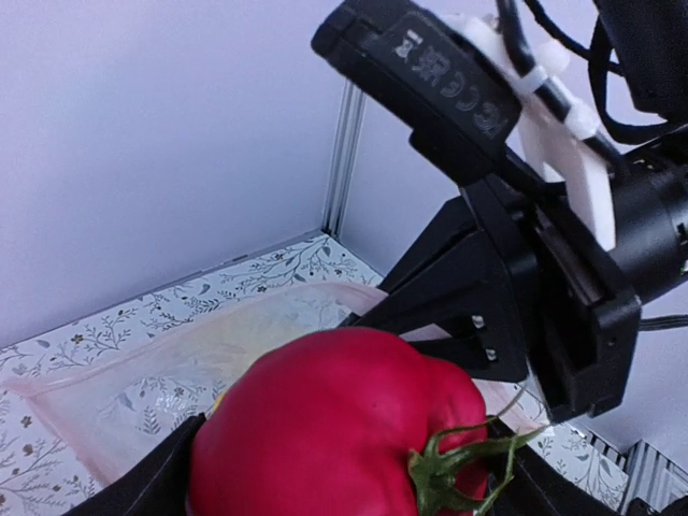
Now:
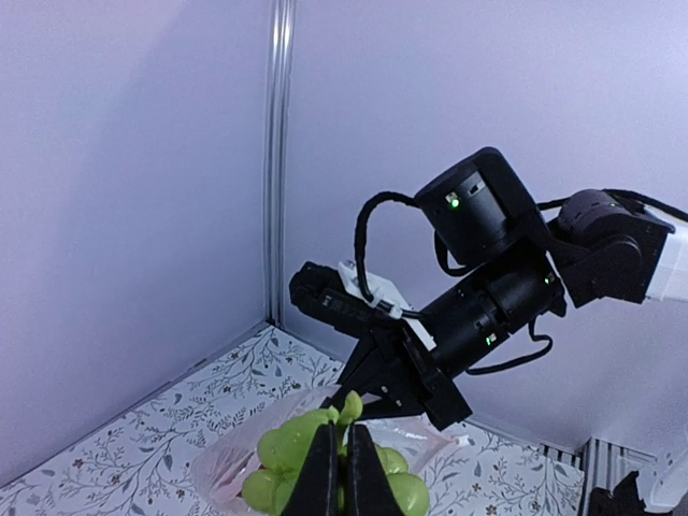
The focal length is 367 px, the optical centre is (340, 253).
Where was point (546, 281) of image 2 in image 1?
moved
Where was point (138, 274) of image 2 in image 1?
[188, 140]
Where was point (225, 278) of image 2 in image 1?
[285, 169]
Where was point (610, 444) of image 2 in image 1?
[658, 453]
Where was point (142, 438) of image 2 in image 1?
[154, 323]
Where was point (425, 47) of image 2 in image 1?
out of view
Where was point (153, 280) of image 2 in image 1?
[204, 150]
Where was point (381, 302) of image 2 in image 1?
moved
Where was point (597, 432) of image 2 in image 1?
[648, 435]
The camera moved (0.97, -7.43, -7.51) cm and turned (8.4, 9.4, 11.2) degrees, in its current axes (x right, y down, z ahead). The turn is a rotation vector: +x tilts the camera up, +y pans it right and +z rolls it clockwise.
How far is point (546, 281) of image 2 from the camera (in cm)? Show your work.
Same point in image 1: it moved, so can't triangulate
Depth by eye ≈ 22.6 cm
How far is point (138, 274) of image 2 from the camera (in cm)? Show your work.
Same point in image 1: (188, 140)
Lens distortion: too large to triangulate
Depth by eye ≈ 51.6 cm
